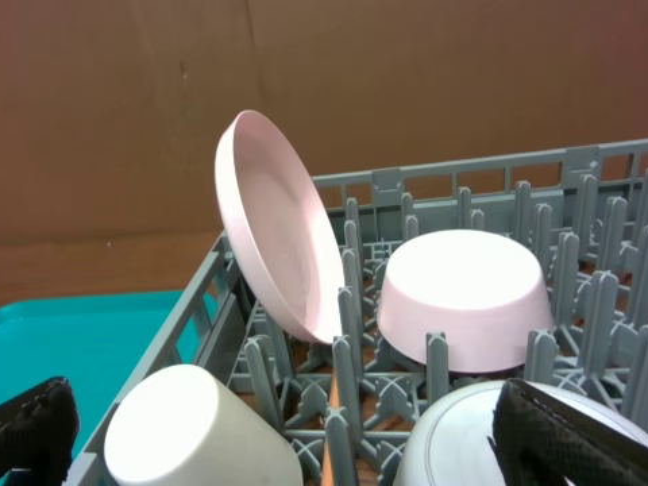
### Give the straight-line distance between the upright pink plate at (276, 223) and the tool tip.
A: 17.3 centimetres B: 11.4 centimetres C: 26.3 centimetres D: 40.1 centimetres
C

### With 2.6 centimetres more along my pointing direction, would I still be short of the small cup?
A: Yes B: No
A

### what sideways move puts the gripper in line with the small cup?
A: 3.6 centimetres left B: 3.6 centimetres right
A

